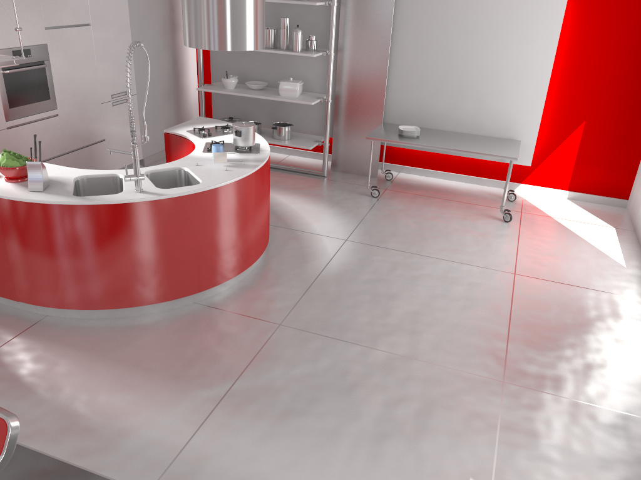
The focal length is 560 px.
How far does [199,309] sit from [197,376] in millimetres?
744

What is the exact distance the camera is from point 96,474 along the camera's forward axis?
2653 mm

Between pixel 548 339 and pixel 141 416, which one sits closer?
pixel 141 416

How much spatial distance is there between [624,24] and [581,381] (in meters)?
3.99

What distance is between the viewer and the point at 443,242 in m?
5.18

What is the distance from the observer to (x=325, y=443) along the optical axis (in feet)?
9.51

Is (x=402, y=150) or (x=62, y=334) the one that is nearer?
(x=62, y=334)

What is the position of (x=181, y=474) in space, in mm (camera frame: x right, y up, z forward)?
(-670, -1132, 2681)

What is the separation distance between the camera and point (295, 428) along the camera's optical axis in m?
2.98

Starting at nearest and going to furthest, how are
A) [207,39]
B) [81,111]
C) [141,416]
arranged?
[141,416] → [207,39] → [81,111]

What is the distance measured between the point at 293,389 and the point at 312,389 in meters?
0.11

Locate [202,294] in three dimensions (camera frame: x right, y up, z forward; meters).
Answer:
(-0.87, -0.40, 4.08)

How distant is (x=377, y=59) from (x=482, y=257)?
8.67 ft

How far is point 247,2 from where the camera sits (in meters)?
4.11

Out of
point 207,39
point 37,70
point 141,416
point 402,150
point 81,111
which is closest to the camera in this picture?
point 141,416

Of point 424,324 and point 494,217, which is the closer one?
point 424,324

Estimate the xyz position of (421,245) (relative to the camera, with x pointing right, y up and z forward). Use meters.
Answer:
(0.93, -0.05, 5.11)

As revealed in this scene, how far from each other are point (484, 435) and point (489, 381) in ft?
1.57

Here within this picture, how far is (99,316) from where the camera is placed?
3.81m

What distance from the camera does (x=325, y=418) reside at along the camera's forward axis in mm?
3062

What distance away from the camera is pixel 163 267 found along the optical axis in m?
3.76

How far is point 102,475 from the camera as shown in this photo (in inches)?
104

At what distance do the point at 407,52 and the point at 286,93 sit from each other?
1.42 metres
